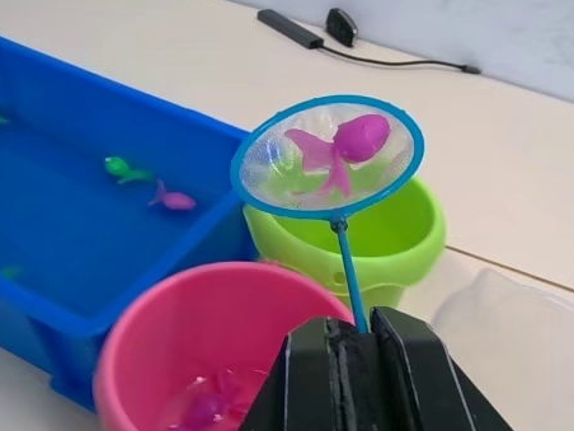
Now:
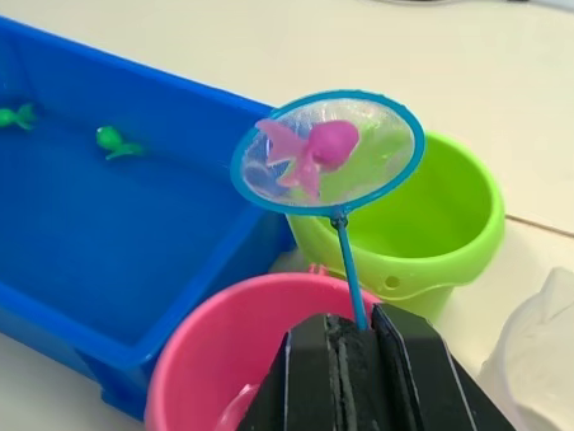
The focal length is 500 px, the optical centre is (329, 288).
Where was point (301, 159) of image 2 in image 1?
moved
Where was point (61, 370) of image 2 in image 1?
[1, 351]
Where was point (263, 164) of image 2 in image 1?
moved
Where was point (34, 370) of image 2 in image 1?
out of view
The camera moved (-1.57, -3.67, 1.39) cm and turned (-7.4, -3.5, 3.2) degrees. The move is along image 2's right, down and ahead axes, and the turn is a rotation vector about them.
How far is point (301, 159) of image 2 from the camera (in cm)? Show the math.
Same point in image 1: it moved, so can't triangulate
Estimated depth ≈ 19.3 cm
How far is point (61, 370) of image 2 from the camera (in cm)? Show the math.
Same point in image 1: (1, 351)
Lens distortion: small
Without the rotation = (1, 351) rotated by (7.4, 3.5, -3.2) degrees = (48, 302)
Shift in y = 302 - 370 = -68 px
Pixels from centre = 302 - 288 = 14 px
Depth = (focal length * move down - pixels from centre * move ahead) / shift = (500 * (-3.67) - 14 * 1.39) / (-68) = (-1835 - 19.46) / (-68) = -1854.46 / (-68) = 27.3 cm
